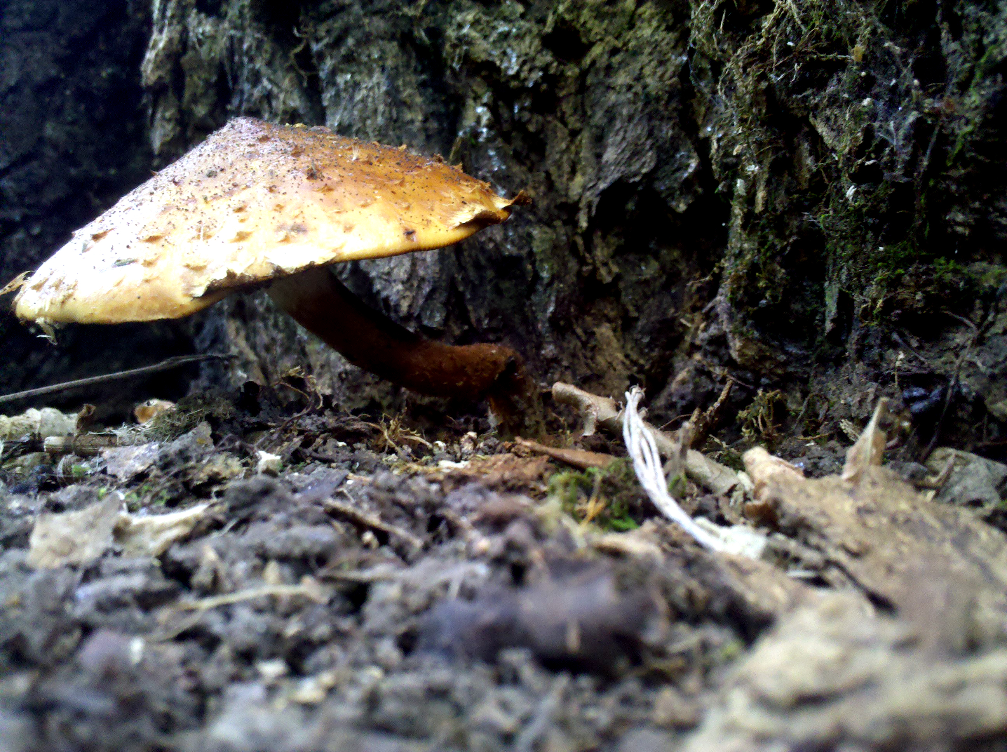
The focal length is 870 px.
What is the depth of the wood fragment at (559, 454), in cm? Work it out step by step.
Edge pixels: (515, 444), (612, 462)
Physical size ≈ 2.1 cm
Apparent size = √((612 - 515)² + (462 - 444)²) = 99 px
Depth = focal length × physical size / apparent size = 870 × 2.1 / 99 = 18.5 cm
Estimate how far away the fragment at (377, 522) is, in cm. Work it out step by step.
Edge pixels: (323, 502), (423, 542)
Physical size ≈ 1.7 cm
Apparent size = √((423 - 323)² + (542 - 502)²) = 108 px
Depth = focal length × physical size / apparent size = 870 × 1.7 / 108 = 13.7 cm
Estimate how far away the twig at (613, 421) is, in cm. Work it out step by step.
Edge pixels: (552, 395), (740, 481)
Physical size ≈ 4.6 cm
Apparent size = √((740 - 552)² + (481 - 395)²) = 207 px
Depth = focal length × physical size / apparent size = 870 × 4.6 / 207 = 19.3 cm
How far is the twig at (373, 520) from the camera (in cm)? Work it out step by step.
Edge pixels: (323, 502), (423, 542)
Physical size ≈ 1.7 cm
Apparent size = √((423 - 323)² + (542 - 502)²) = 108 px
Depth = focal length × physical size / apparent size = 870 × 1.7 / 108 = 13.7 cm
